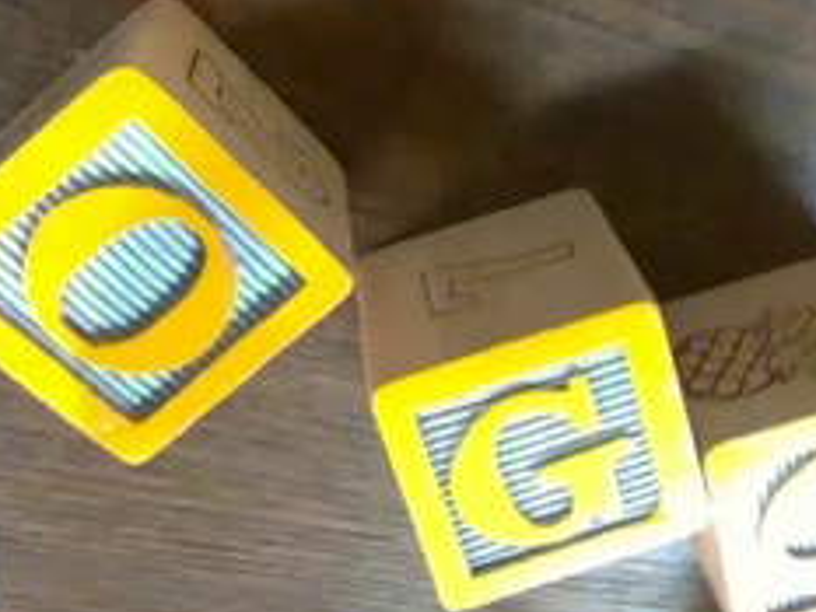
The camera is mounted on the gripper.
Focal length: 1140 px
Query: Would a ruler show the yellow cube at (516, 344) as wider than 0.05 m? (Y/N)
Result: N
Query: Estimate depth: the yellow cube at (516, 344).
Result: ~0.113 m
